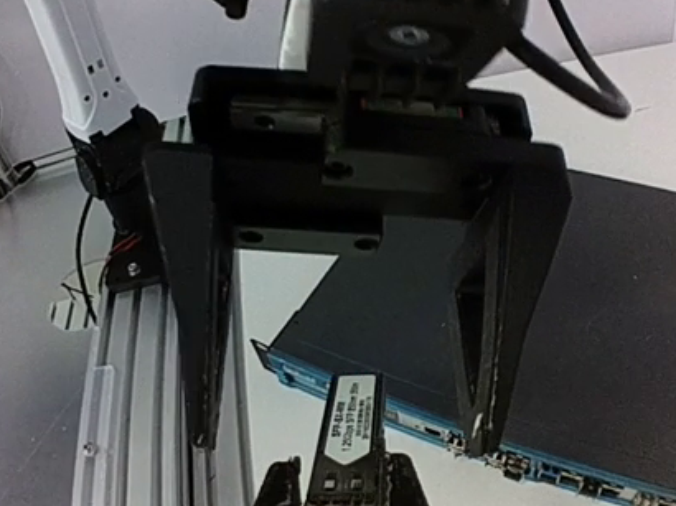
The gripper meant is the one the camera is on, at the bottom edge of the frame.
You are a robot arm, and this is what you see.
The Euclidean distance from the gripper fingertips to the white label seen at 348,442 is 1.4 centimeters.
